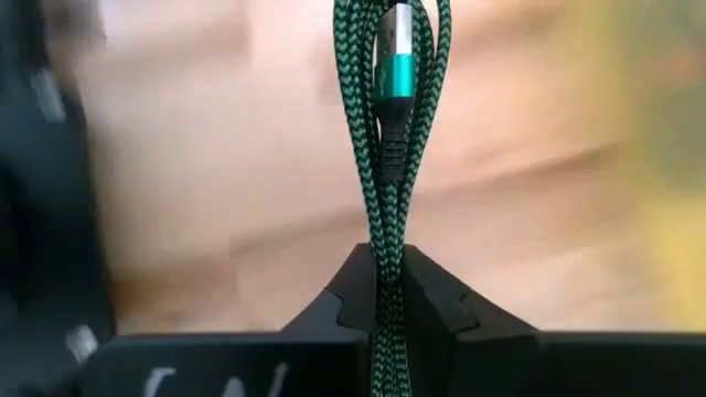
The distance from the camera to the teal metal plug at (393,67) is 8.2 cm.
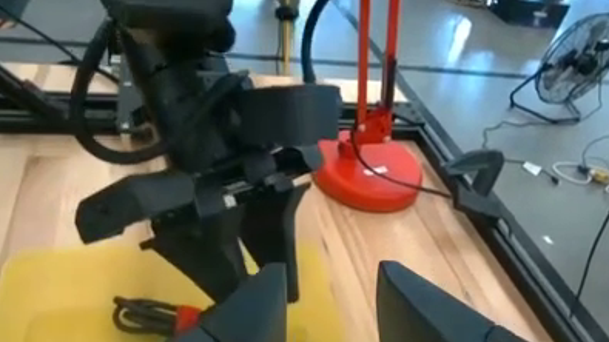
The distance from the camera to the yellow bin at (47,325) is 40.4 cm.
